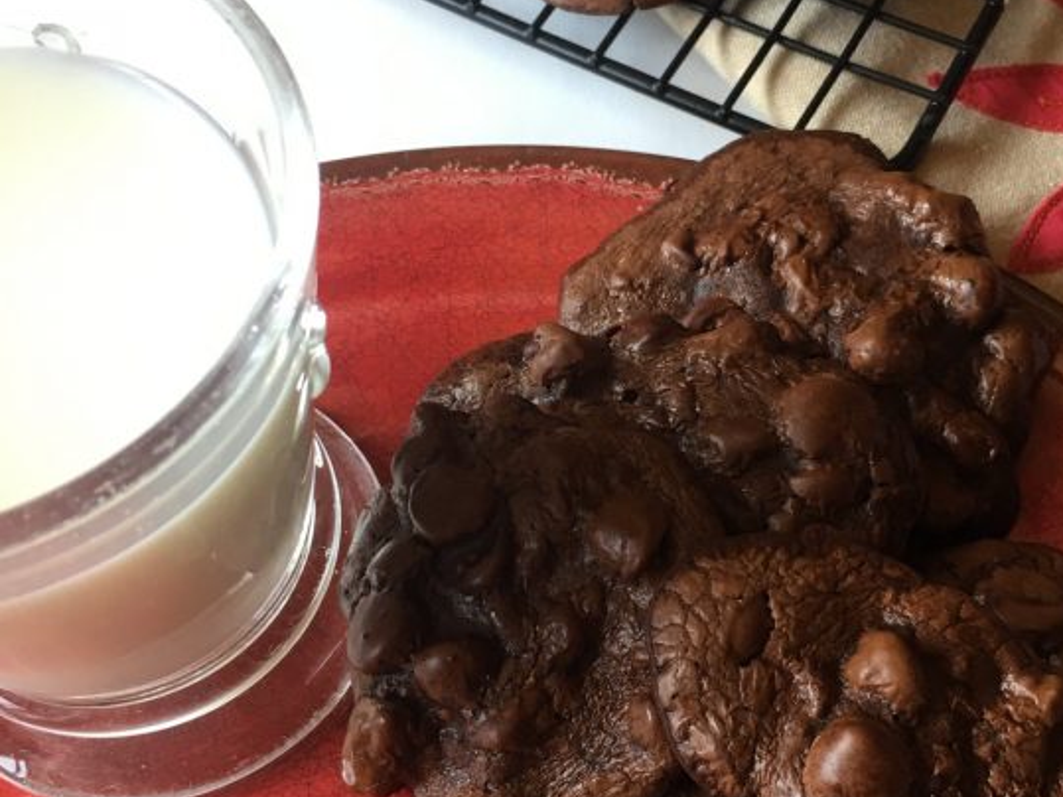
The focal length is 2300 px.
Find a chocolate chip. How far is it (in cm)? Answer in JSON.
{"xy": [854, 766], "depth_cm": 28.7}
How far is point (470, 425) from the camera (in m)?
0.320
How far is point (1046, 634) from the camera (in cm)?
32.4
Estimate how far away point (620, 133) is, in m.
0.425
